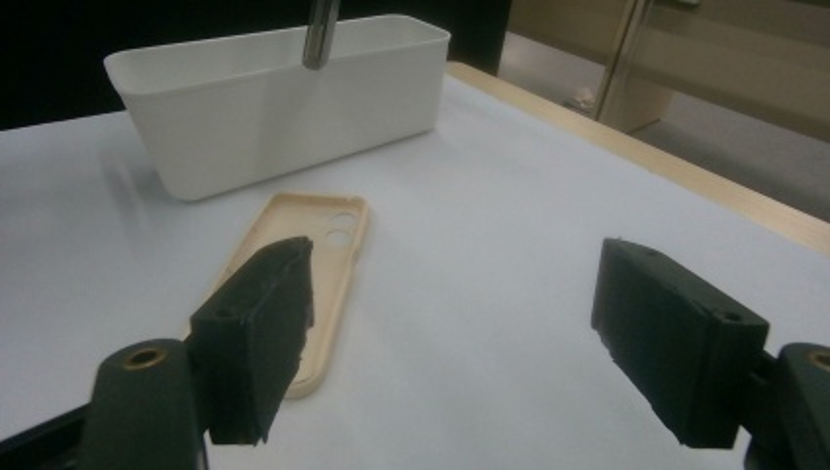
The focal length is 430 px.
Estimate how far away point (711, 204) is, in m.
0.362
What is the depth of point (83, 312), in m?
0.251
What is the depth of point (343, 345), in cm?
24.0
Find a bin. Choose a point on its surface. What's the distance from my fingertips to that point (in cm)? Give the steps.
Where the fingertips would meet: pixel (448, 259), depth: about 11.2 cm
Bin: pixel (284, 98), depth: about 32.6 cm
Forward = object depth - fingertip depth = 32.6 - 11.2 = 21.4 cm
Right of the fingertips: about -10.8 cm
Down from the fingertips: about -11.1 cm
Total distance = sqrt(forward^2 + right^2 + down^2) = sqrt(21.4^2 + (-10.8)^2 + (-11.1)^2) = 26.4 cm
